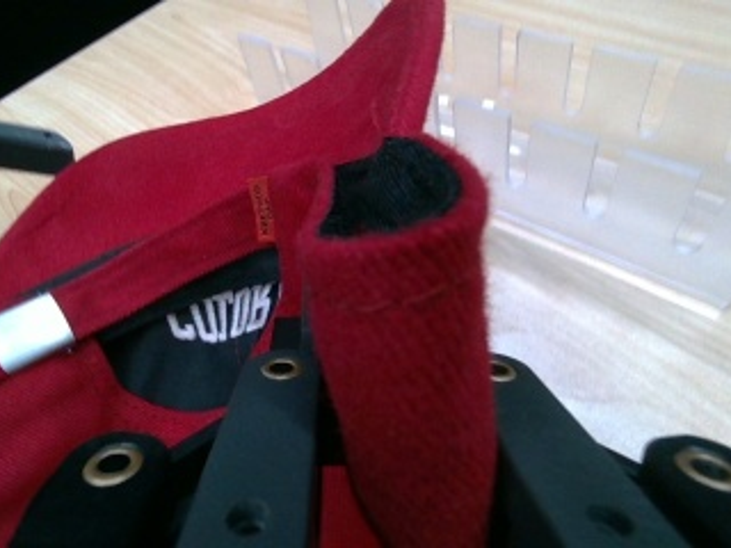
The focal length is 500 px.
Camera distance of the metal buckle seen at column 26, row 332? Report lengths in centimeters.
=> About 16.6 cm from the camera.
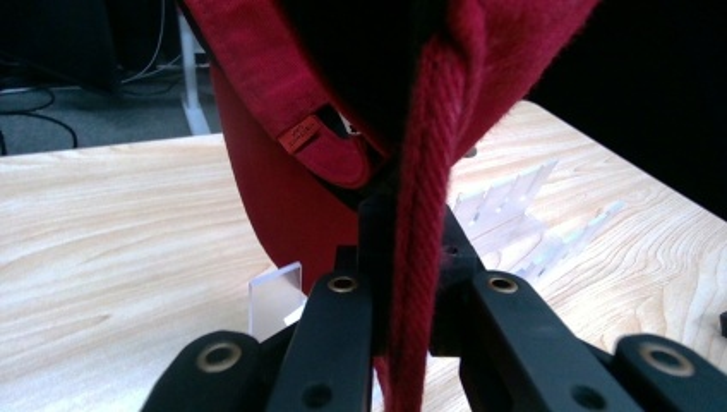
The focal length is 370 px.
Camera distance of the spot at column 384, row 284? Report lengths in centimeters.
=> About 8.1 cm from the camera.
